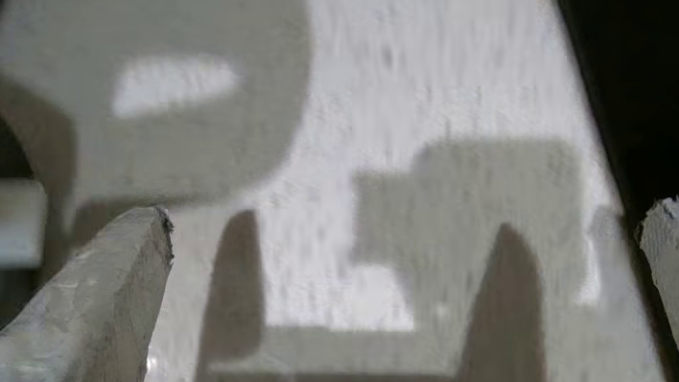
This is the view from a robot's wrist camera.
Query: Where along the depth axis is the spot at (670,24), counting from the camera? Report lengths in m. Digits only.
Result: 0.195
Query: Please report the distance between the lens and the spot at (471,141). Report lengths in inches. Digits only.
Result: 7.3
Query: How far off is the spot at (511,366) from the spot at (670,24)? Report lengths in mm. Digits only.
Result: 118
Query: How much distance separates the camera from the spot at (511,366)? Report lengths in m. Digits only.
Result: 0.160
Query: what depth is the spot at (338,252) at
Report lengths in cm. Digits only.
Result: 17.4
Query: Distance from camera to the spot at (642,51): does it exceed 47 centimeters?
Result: Nope.
